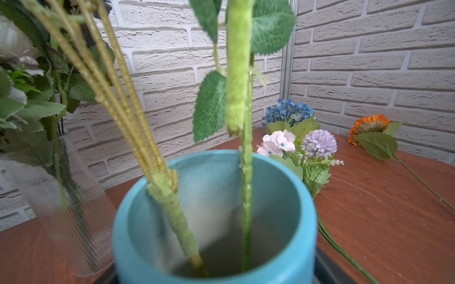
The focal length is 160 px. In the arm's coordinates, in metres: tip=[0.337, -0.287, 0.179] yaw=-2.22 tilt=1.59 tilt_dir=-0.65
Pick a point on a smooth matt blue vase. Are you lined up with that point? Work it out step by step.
Smooth matt blue vase: at (277, 265)
Going straight down, the gripper lands: below the picture
Error right in the picture ≈ 0.019 m
Error up in the picture ≈ -0.036 m, ignoring height (the point only appears above the landing spot because of the viewpoint)
Picture right, in the arm's axes = (cos(yaw), sin(yaw)) = (cos(-2.22), sin(-2.22)) = (-0.605, -0.797)
Picture up, in the arm's axes = (-sin(yaw), cos(yaw)) = (0.797, -0.605)
Move = error right · picture right + error up · picture up = 0.019 · (-0.605, -0.797) + (-0.036) · (0.797, -0.605) = (-0.040, 0.007) m
Goal = tip + move = (0.337, -0.287) + (-0.040, 0.007) = (0.297, -0.280) m
Length of the move = √((-0.040)² + 0.007²) = 0.041 m
Lined up (within 0.02 m)? 0.041 ≥ 0.02, so no
